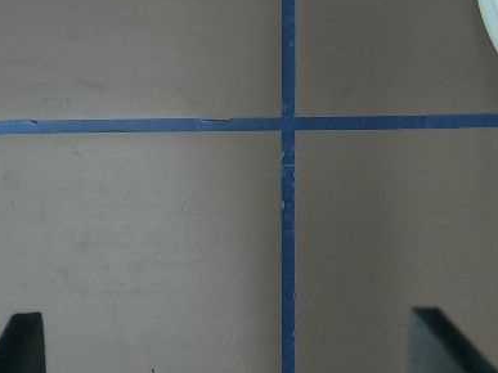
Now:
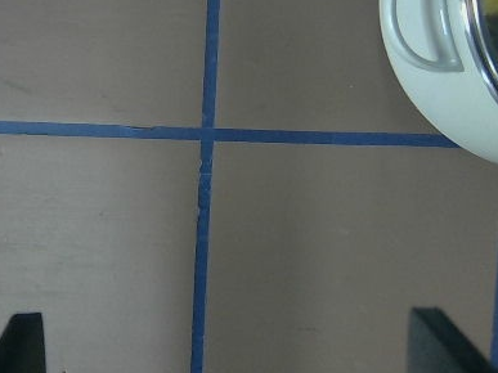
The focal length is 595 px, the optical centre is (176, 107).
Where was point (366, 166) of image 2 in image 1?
[464, 150]
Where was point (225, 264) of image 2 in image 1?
[314, 258]
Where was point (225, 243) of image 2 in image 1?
[313, 237]
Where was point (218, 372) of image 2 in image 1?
[310, 370]
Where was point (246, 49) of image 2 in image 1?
[326, 31]
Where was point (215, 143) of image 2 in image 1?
[296, 133]
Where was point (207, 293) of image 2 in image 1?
[296, 289]
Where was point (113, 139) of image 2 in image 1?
[190, 133]
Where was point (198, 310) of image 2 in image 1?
[287, 307]
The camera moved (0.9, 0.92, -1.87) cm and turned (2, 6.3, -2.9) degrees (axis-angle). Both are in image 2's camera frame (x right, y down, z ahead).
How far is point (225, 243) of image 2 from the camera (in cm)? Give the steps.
In image 1: (313, 237)
Lens distortion: small
Corrected for the turn = (313, 237) rotated by (-2, -6.3, 2.9) degrees = (239, 261)
Shift in y = 261 - 243 = 18 px
Pixels from centre = 261 - 107 = 154 px
Depth = (focal length * move down - pixels from centre * move ahead) / shift = (595 * 0.92 - 154 * (-1.87)) / 18 = (547.4 - (-287.98)) / 18 = 835.38 / 18 = 46.4 cm
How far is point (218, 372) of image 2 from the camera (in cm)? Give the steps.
In image 1: (310, 370)
Lens distortion: small
Corrected for the turn = (310, 370) rotated by (-2, -6.3, 2.9) degrees = (230, 395)
Shift in y = 395 - 372 = 23 px
Pixels from centre = 395 - 107 = 288 px
Depth = (focal length * move down - pixels from centre * move ahead) / shift = (595 * 0.92 - 288 * (-1.87)) / 23 = (547.4 - (-538.56)) / 23 = 1085.96 / 23 = 47.2 cm
